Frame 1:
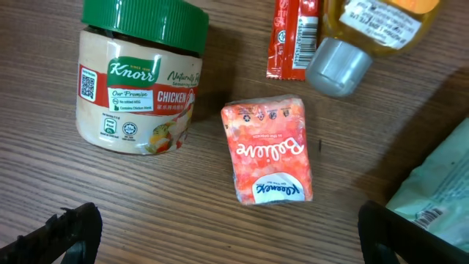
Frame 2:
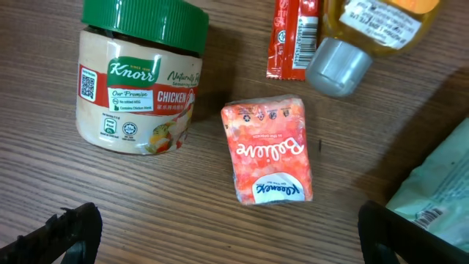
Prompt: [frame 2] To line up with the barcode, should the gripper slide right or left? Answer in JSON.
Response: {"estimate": "right"}

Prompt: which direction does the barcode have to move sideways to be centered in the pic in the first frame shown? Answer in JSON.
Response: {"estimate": "left"}

